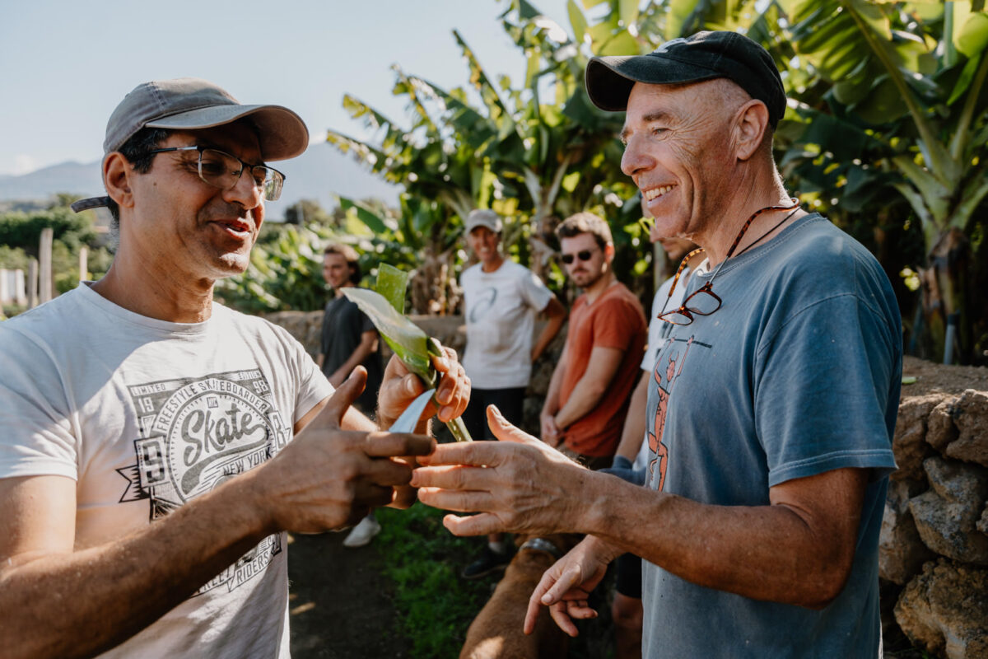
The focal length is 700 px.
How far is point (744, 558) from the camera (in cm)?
71.0
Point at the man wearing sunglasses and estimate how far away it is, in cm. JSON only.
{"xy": [594, 348], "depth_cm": 203.7}
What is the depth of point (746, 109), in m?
0.89
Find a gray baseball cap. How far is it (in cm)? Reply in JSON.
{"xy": [197, 115], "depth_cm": 97.5}
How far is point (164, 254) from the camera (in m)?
0.97
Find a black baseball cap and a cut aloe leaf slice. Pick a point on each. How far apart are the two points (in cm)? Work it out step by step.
Black baseball cap: at (690, 68), depth ≈ 88.6 cm
Cut aloe leaf slice: at (402, 331), depth ≈ 81.5 cm
Gap in the image plane ≈ 48.9 cm
Depth gap = 88.6 - 81.5 = 7.1 cm
Total distance = √(gap in the image plane² + depth gap²) = √(48.9² + 7.1²) = 49.4 cm
